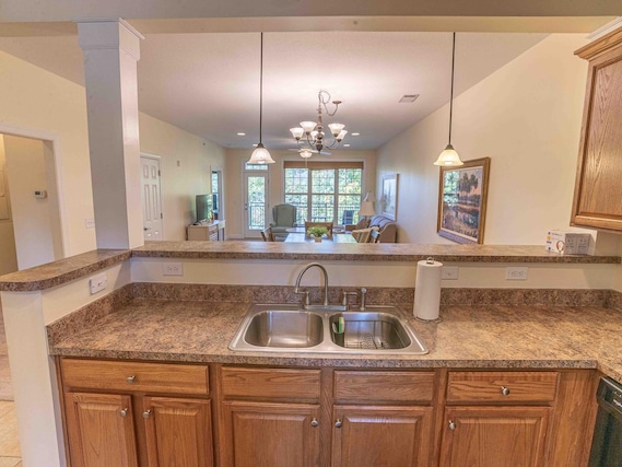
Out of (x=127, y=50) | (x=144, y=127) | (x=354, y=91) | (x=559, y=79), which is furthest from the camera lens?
(x=144, y=127)

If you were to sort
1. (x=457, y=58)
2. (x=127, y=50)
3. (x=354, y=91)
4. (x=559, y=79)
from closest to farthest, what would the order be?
(x=127, y=50)
(x=559, y=79)
(x=457, y=58)
(x=354, y=91)

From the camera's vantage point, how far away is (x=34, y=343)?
1.25 m

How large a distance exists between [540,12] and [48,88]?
12.6ft

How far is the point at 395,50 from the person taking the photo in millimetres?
2497

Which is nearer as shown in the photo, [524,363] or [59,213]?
[524,363]

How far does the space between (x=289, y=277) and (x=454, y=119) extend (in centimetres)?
311

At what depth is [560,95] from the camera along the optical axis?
82.3 inches

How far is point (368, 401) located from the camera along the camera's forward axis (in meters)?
1.25

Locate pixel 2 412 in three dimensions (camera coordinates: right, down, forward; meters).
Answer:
(-2.12, 1.23, 2.14)

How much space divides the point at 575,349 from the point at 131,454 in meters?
1.87

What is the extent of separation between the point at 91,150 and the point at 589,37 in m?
2.79

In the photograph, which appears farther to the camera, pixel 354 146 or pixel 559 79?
pixel 354 146

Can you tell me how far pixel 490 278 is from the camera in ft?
5.87

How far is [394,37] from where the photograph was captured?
2.28 metres

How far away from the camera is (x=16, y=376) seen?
128 centimetres

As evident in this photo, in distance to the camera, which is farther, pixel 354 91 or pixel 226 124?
pixel 226 124

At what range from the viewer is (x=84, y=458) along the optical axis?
4.40ft

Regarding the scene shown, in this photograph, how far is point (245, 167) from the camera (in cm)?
919

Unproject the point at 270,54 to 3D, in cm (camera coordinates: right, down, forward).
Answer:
(-33, -147, 257)

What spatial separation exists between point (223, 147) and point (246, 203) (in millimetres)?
1724

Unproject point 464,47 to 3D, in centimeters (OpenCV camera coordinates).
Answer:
(118, -143, 243)

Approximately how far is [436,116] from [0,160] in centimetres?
594
